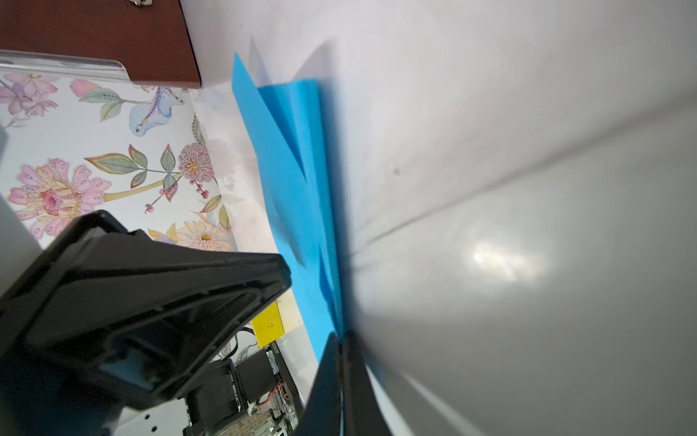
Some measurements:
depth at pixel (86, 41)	225 millimeters.
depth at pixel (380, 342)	79 millimeters.
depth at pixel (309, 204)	87 millimeters.
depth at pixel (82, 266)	93 millimeters.
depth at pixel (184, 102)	564 millimeters.
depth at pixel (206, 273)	97 millimeters.
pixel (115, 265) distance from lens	94 millimeters.
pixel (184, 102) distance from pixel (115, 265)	597 millimeters.
